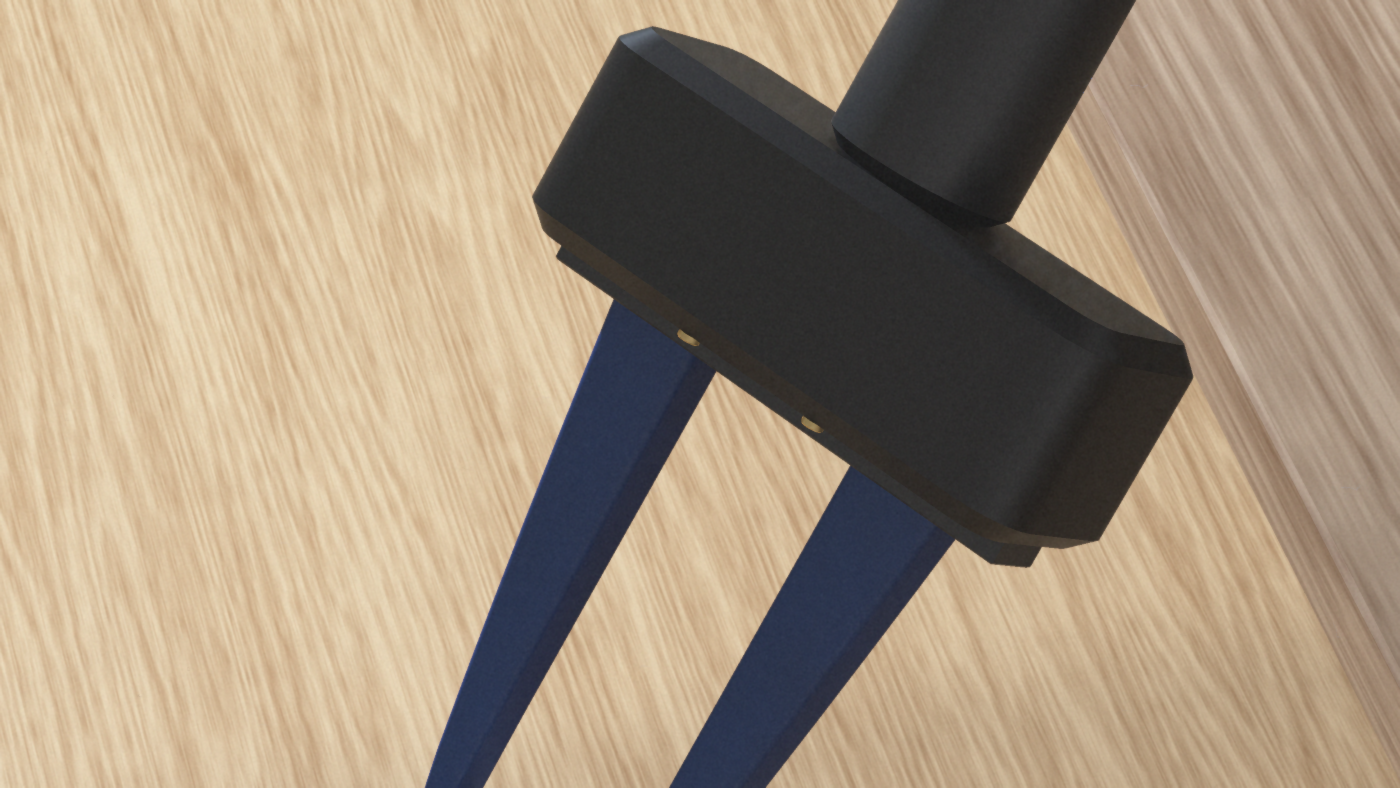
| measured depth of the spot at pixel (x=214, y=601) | 2.238 metres |
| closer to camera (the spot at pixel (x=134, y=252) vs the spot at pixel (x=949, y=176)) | the spot at pixel (x=949, y=176) |
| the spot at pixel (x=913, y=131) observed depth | 0.887 metres |
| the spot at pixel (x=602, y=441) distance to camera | 0.933 metres |
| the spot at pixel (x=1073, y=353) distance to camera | 0.860 metres |
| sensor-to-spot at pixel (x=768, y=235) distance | 0.894 metres |
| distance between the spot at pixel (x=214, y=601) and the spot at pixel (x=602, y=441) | 1.326 metres |
